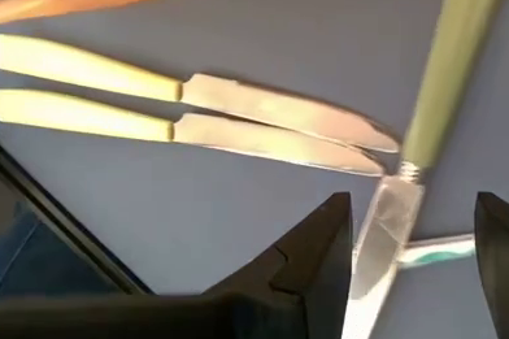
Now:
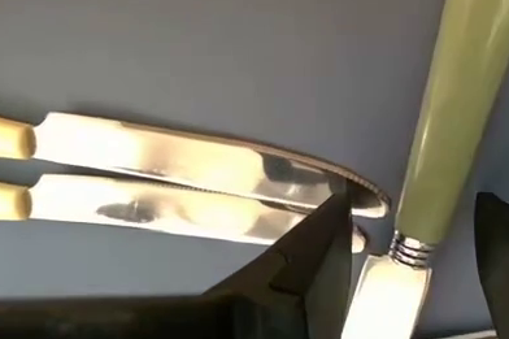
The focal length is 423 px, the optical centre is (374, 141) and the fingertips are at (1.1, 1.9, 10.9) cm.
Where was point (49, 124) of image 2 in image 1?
[194, 81]
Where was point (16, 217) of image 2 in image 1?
[166, 140]
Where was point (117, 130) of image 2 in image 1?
[236, 87]
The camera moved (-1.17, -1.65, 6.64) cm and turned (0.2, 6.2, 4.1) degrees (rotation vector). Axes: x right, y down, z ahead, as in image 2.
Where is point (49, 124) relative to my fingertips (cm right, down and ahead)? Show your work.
Same point in image 1: (194, 81)
Lens distortion: small
Without the rotation = (194, 81) rotated by (-0.2, -6.2, -4.1) degrees = (133, 95)
Parallax in x = 133 − 49 = 84 px
Pixels from centre = 133 − 374 = -241 px
Depth = (focal length × move right − pixels from centre × move ahead) / parallax = (423 × (-1.17) − (-241) × 6.64) / 84 = (-494.91 − (-1600.24)) / 84 = 1105.33 / 84 = 13.2 cm
Right of the camera = (x − centre x) × depth / focal length = (49 − 374) × 13.2 / 423 = -10.1 cm
Down from the camera = (y − centre y) × depth / focal length = (124 − 141) × 13.2 / 423 = -0.5 cm
From the fingertips = (right, down, depth) − fingertips = (-10.1, -0.5, 13.2) − (1.1, 1.9, 10.9) = (-11.2, -2.4, 2.3) cm
Would the fingertips close on that exact spot? no
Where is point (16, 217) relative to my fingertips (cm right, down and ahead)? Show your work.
Same point in image 1: (166, 140)
Lens distortion: small
Without the rotation = (166, 140) rotated by (-0.2, -6.2, -4.1) degrees = (106, 159)
Parallax in x = 106 − 16 = 90 px
Pixels from centre = 106 − 374 = -268 px
Depth = (focal length × move right − pixels from centre × move ahead) / parallax = (423 × (-1.17) − (-268) × 6.64) / 90 = (-494.91 − (-1779.52)) / 90 = 1284.61 / 90 = 14.3 cm
Right of the camera ≈ -12.3 cm
Down from the camera ≈ 2.6 cm
From the fingertips = (right, down, depth) − fingertips = (-12.3, 2.6, 14.3) − (1.1, 1.9, 10.9) = (-13.4, 0.7, 3.4) cm
Would the fingertips close on that exact spot? no
